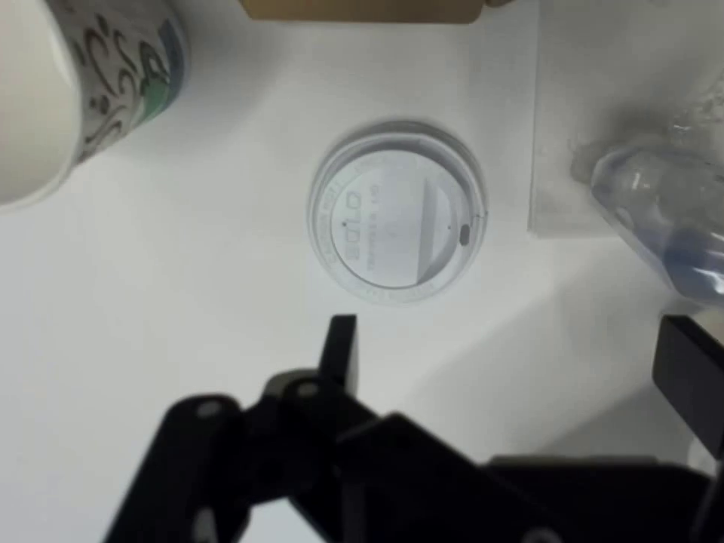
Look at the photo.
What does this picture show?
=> A black gripper reaches over a white surface holding a white plastic cup lid, with a patterned paper cup at the upper left and a clear plastic item on the right.
Taking 0.2 meters as the threshold, is the surface at (6,426) beyond it from the camera? (Y/N)
=> Y
Range to the round white cup lid at (397,222)?
=> ~0.269 meters
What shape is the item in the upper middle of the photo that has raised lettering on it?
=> It is round.
Say the depth of the surface at (619,432).
=> ~0.319 meters
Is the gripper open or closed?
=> Wide open
